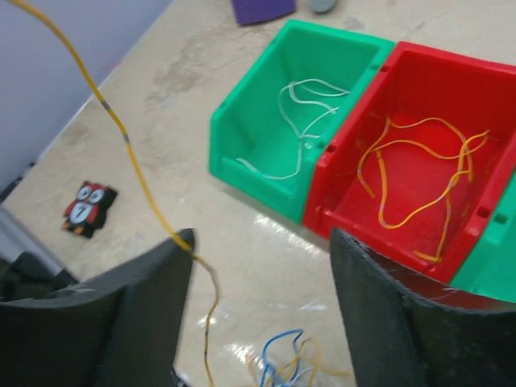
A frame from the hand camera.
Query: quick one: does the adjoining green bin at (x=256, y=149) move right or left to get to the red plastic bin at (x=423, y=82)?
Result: right
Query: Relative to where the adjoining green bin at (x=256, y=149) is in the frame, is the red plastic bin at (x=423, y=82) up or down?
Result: up
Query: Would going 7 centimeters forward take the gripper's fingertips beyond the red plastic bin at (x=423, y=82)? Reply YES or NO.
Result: NO.
